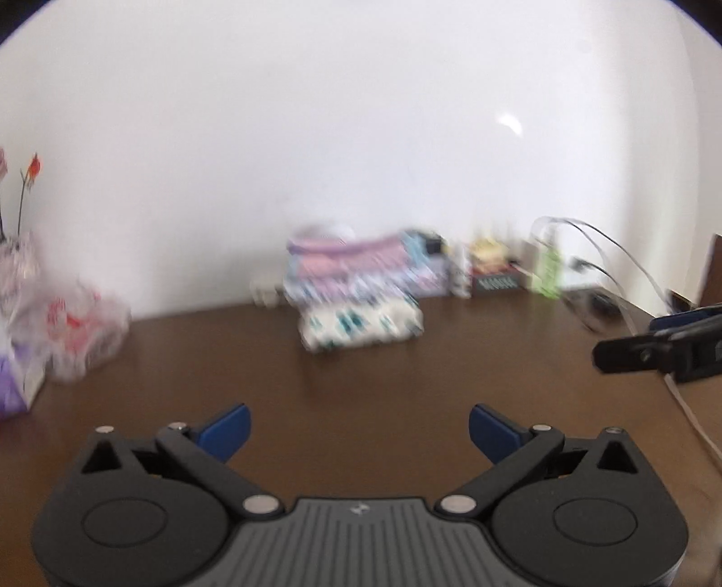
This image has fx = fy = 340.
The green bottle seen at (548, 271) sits 552 mm from the camera.
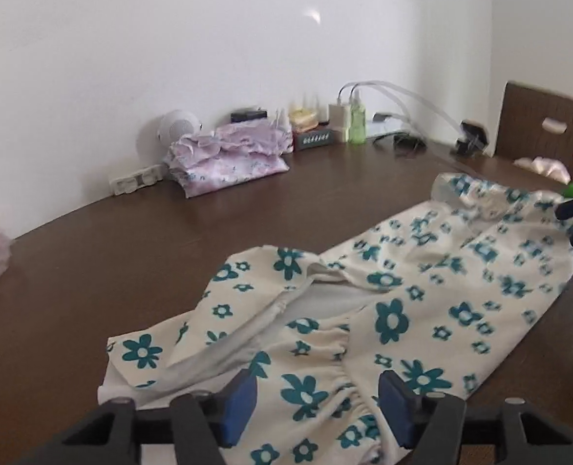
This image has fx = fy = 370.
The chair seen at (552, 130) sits 881 mm from the camera.
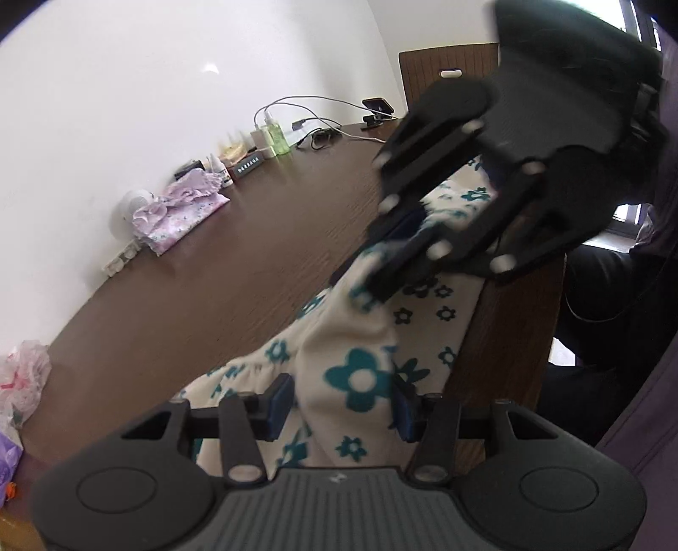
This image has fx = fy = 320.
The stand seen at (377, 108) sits 698 mm from the camera.
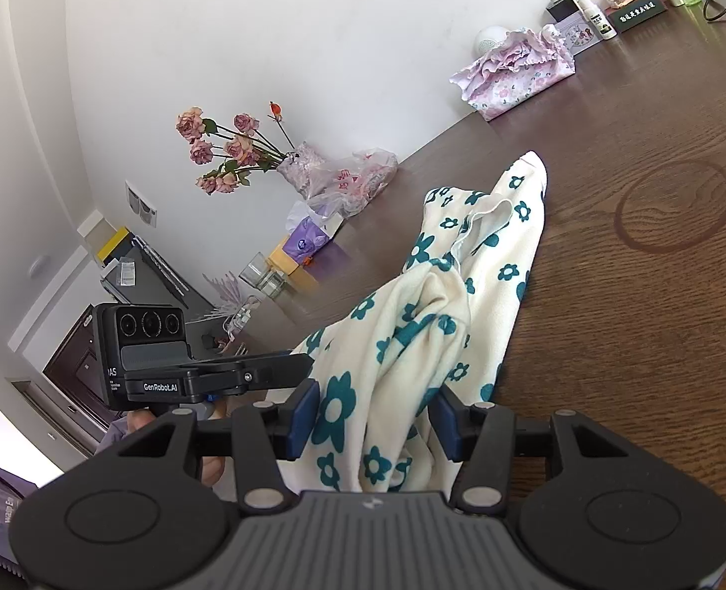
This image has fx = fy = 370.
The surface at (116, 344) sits 242 mm from the camera.
